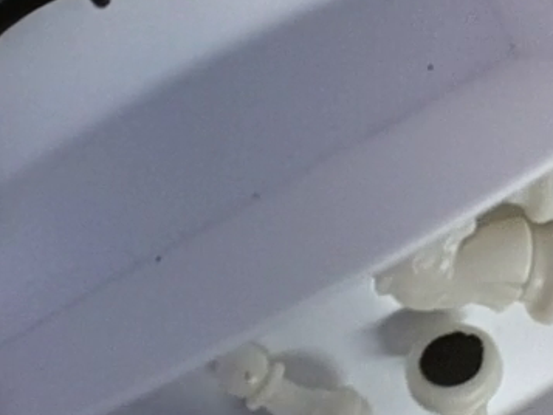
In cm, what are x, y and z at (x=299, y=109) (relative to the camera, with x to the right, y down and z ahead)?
(0.3, -1.3, 7.1)

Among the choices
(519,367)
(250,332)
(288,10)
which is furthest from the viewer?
(519,367)

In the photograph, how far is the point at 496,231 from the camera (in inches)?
2.85

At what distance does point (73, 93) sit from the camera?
0.218 ft

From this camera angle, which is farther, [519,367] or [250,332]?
[519,367]

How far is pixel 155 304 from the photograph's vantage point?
6.0 centimetres

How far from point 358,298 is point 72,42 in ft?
0.18

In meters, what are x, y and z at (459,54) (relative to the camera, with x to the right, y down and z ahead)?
(0.026, -0.022, 0.071)

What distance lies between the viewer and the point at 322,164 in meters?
0.07

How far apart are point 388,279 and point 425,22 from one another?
0.04m

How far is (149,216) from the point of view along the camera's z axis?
7.3 centimetres

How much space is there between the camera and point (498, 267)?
2.83 inches

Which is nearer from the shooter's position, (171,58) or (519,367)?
(171,58)

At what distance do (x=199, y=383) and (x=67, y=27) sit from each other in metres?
0.06

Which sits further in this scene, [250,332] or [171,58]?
[171,58]

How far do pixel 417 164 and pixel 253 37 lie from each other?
2.8 centimetres

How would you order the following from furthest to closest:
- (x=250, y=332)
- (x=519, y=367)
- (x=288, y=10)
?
(x=519, y=367) > (x=288, y=10) > (x=250, y=332)

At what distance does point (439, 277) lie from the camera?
0.07m

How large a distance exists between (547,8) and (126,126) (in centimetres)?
5.7

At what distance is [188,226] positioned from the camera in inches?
2.92

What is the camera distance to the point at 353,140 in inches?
2.88

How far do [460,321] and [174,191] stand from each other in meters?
0.05

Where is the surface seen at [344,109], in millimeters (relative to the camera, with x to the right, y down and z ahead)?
(9, -13, 72)
